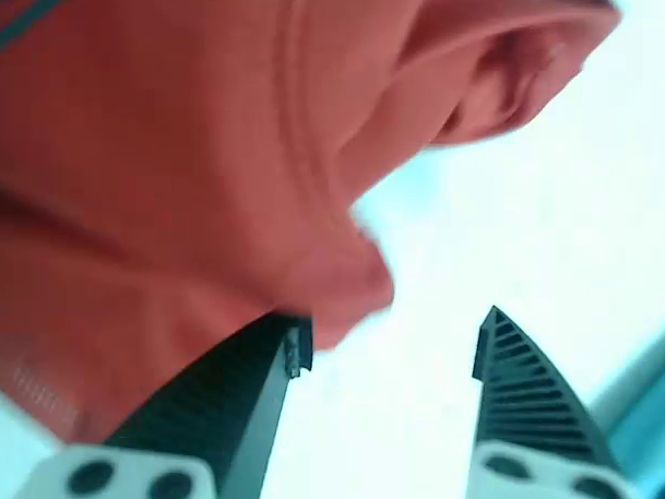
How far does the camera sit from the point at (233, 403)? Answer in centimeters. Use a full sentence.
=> Measured from the camera, the point at (233, 403) is 9.3 cm away.
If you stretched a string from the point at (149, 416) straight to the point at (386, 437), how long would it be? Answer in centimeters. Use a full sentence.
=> From the point at (149, 416) to the point at (386, 437) it is 10.9 cm.
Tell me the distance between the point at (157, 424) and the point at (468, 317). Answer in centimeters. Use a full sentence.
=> A string stretched from the point at (157, 424) to the point at (468, 317) would measure 10.4 cm.
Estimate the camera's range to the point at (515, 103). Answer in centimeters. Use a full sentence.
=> The point at (515, 103) has a depth from the camera of 13.3 cm.
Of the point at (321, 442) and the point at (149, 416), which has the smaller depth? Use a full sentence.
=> From the camera's viewpoint, the closer of the point at (321, 442) and the point at (149, 416) is the point at (149, 416).
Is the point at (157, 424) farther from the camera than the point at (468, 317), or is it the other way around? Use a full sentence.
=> Ranking the point at (157, 424) and the point at (468, 317) by depth, the farther comes out as the point at (468, 317).
